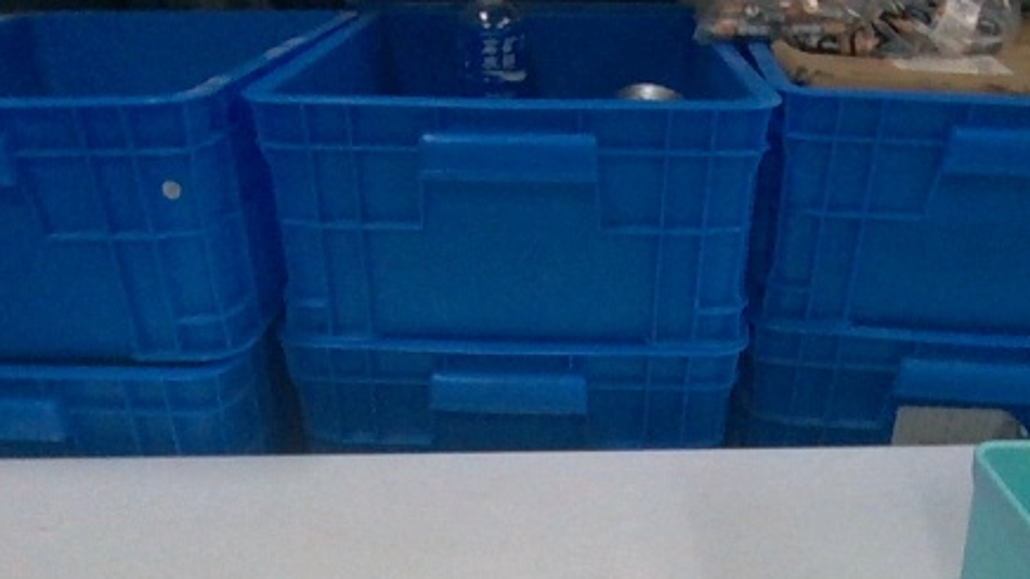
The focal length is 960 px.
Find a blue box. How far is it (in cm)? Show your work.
Position in the image: (575, 211)
Opposite edges: (275, 177), (754, 177)
Span in the image = 754 - 275 = 479 px
Real span ≈ 29.1 cm
Depth = focal length * real span / span in the image = 960 * 29.1 / 479 = 58.3 cm
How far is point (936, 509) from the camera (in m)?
0.561
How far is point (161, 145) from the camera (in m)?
0.525
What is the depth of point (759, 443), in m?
0.724
